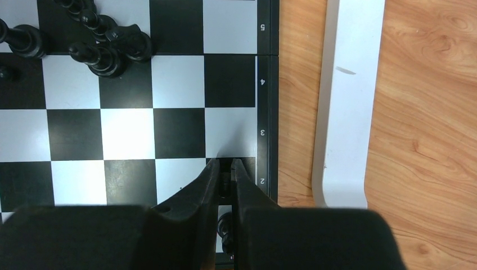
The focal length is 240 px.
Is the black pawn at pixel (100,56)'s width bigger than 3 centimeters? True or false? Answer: false
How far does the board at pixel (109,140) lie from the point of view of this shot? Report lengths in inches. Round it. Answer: 6 inches
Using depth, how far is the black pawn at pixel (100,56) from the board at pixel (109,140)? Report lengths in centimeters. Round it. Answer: 5 centimeters
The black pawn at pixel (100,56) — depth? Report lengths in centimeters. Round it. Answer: 13 centimeters
